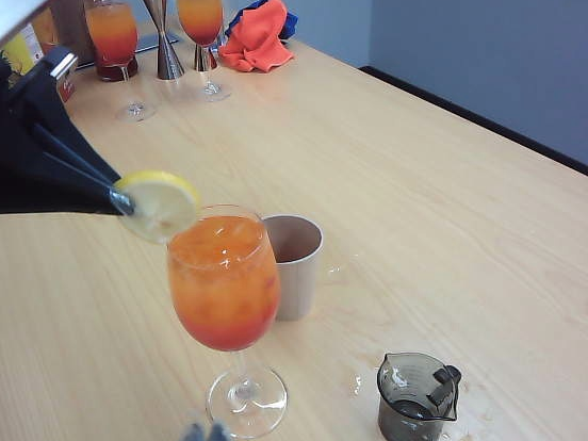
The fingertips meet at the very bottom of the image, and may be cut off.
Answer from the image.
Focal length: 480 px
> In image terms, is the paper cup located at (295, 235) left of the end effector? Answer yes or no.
No.
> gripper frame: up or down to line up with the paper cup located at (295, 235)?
Go down.
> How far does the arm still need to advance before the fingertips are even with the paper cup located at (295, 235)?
36.9 cm ahead.
